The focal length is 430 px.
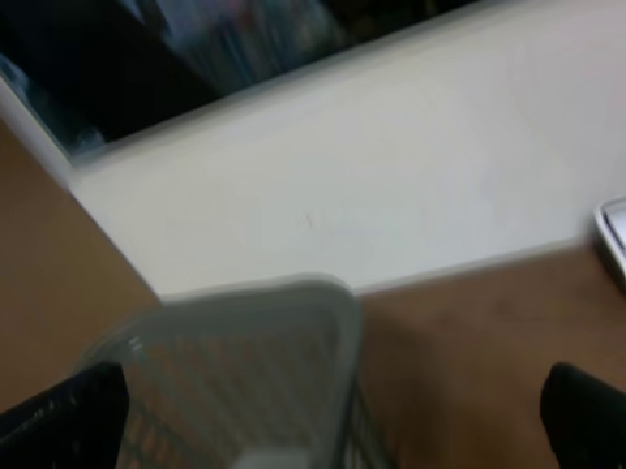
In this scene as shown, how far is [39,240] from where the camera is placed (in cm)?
65.0

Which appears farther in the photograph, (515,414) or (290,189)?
(290,189)

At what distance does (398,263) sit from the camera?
2.363 ft

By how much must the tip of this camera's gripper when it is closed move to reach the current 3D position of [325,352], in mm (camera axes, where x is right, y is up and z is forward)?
(8, -79, 312)

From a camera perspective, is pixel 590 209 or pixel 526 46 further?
pixel 590 209

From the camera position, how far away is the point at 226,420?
53.1 cm

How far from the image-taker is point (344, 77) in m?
0.555

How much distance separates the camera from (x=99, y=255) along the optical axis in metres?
0.745

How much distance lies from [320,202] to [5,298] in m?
0.451

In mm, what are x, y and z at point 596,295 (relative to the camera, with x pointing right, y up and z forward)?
(390, -83, 558)

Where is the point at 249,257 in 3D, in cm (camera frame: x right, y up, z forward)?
(-11.0, -4.0, 75.1)

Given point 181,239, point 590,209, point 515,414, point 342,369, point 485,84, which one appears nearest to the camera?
point 342,369

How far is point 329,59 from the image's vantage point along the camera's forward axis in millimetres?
592

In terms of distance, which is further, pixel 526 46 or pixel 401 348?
pixel 401 348

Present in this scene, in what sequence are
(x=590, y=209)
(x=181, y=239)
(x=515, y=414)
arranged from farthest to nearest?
(x=181, y=239) → (x=590, y=209) → (x=515, y=414)

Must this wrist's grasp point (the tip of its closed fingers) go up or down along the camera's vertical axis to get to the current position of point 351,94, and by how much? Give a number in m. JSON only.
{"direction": "up", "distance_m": 0.222}

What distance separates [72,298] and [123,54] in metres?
0.386

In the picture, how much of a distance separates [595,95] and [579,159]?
0.090m

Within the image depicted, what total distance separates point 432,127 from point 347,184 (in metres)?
0.150

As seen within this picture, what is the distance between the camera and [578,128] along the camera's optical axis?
1.796 feet

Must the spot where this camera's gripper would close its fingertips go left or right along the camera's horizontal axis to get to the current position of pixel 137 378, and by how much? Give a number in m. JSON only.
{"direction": "left", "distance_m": 0.193}

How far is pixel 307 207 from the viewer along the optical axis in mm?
679

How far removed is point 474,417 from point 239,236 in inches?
17.66

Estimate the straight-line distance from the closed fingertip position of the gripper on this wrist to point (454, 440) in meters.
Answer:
0.475

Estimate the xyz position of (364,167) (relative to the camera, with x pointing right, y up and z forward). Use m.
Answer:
(0.077, 0.099, 0.625)

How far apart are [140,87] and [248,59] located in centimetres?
18.8

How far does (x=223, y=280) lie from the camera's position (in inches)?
31.15
